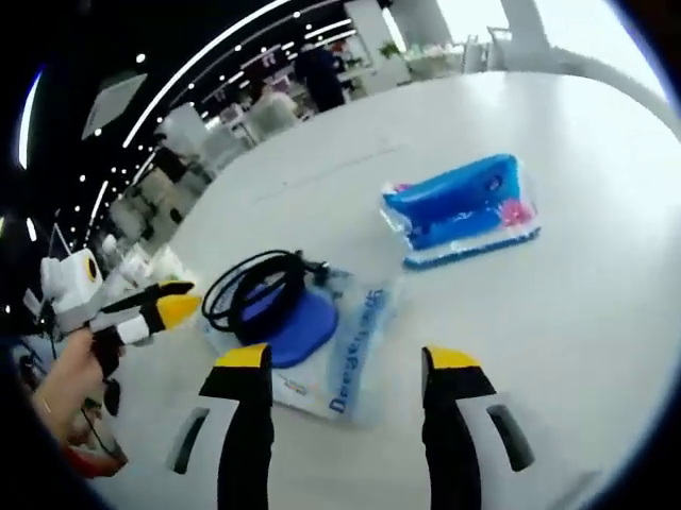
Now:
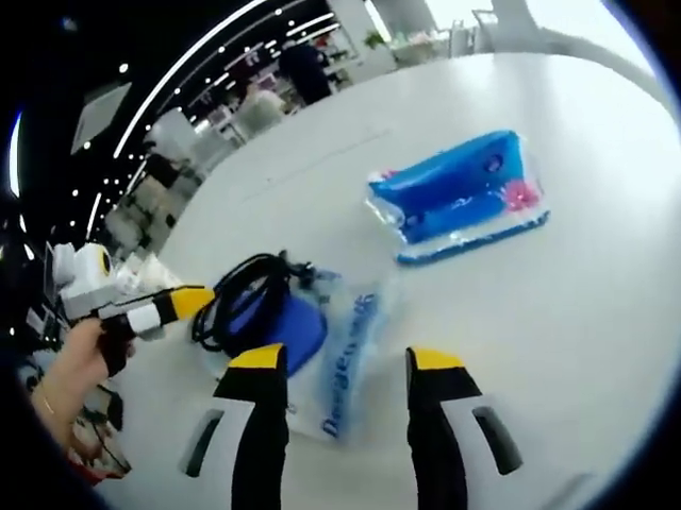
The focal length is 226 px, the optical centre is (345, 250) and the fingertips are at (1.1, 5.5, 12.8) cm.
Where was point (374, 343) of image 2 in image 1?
[382, 333]
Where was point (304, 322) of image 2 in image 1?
[317, 314]
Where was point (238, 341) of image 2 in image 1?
[250, 328]
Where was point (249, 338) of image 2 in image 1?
[264, 324]
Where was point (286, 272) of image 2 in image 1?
[302, 269]
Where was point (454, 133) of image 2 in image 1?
[463, 151]
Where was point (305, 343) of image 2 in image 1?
[317, 333]
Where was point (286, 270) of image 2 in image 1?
[302, 267]
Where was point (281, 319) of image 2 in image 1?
[295, 311]
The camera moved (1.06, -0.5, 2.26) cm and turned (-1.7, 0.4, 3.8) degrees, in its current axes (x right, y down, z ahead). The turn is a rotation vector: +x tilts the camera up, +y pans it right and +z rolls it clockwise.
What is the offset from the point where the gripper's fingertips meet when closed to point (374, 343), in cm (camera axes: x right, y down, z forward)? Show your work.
Same point in image 1: (382, 333)
Lens distortion: too large to triangulate
Estimated depth ~ 13.2 cm
Right of the camera ~ 1.9 cm
Down from the camera ~ 5.9 cm
From the fingertips = (right, down, depth) - fingertips = (1.9, 5.9, 13.2) - (1.1, 5.5, 12.8) = (0.8, 0.4, 0.4) cm
Between the fingers? yes
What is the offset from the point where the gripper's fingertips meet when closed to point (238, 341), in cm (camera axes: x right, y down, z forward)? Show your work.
Same point in image 1: (250, 328)
Lens distortion: too large to triangulate
Estimated depth ~ 16.0 cm
Right of the camera ~ -8.7 cm
Down from the camera ~ 7.5 cm
From the fingertips = (right, down, depth) - fingertips = (-8.7, 7.5, 16.0) - (1.1, 5.5, 12.8) = (-9.8, 2.0, 3.2) cm
Between the fingers? no
